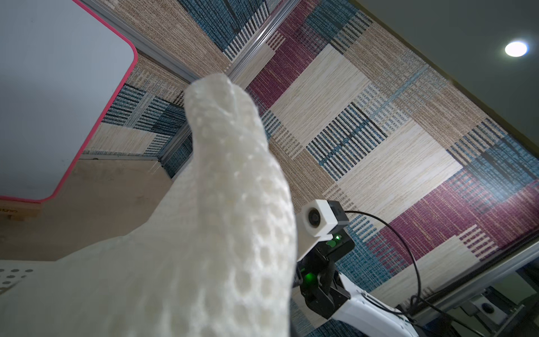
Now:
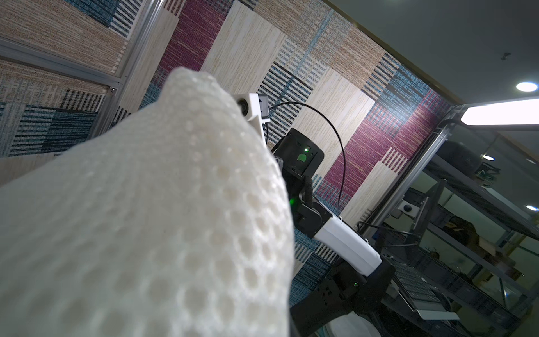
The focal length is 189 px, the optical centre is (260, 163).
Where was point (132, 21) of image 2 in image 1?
[240, 50]
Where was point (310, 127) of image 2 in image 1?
[376, 173]
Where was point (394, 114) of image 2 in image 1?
[487, 187]
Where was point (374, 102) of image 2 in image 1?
[461, 167]
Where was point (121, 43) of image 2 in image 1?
[227, 64]
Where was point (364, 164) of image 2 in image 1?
[434, 233]
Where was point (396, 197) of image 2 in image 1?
[473, 287]
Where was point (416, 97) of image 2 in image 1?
[524, 176]
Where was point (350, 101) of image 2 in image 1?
[430, 159]
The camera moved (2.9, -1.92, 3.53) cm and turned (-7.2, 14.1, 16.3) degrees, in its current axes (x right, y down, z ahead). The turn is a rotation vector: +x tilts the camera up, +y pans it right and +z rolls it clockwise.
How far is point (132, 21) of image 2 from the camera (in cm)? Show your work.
Same point in image 1: (240, 50)
Lens distortion: small, but non-square pixels can throw off triangulation
Depth by eye ≈ 58.3 cm
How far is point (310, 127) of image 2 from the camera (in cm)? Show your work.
Same point in image 1: (376, 173)
Lens distortion: small
Without the rotation = (376, 173) rotated by (7.2, -14.1, -16.3) degrees = (316, 126)
Shift in x = 316 - 310 = 6 px, too small to triangulate
Depth by eye ≈ 66.2 cm
